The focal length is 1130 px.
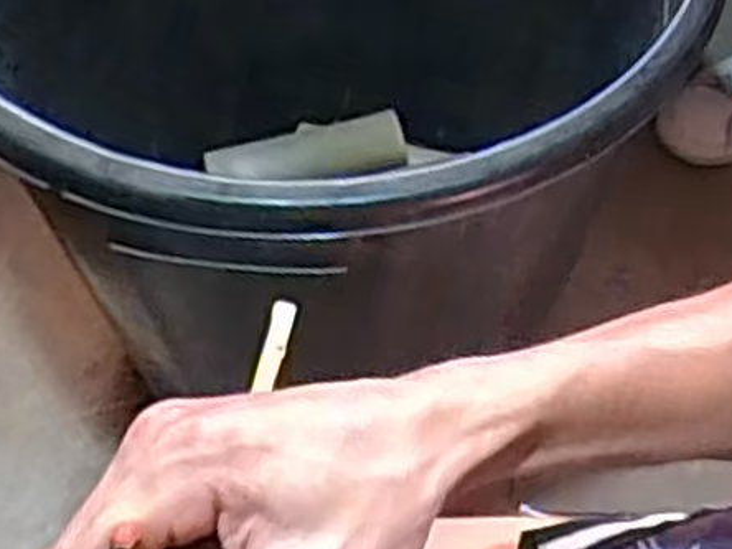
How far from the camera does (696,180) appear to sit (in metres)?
1.152

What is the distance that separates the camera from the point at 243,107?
1066 mm

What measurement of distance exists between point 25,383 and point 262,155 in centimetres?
28.4

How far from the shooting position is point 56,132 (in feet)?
1.799

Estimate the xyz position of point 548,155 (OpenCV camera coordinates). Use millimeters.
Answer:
(88, -58, 544)

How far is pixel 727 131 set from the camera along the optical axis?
1138mm

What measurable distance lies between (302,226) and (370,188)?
0.117ft

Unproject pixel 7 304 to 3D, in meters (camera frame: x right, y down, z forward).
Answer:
(-0.325, 0.023, 1.127)

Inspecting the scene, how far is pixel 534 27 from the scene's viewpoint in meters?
0.988

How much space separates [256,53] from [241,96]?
4.3cm

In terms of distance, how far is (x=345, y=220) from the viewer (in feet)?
1.770

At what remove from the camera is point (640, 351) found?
1.240 feet

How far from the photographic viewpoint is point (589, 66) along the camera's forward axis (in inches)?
39.50

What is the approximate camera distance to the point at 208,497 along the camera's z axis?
32.2 centimetres

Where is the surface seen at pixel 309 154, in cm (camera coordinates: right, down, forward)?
(-5.1, -11.2, 106.3)

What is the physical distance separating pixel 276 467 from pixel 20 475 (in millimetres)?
757
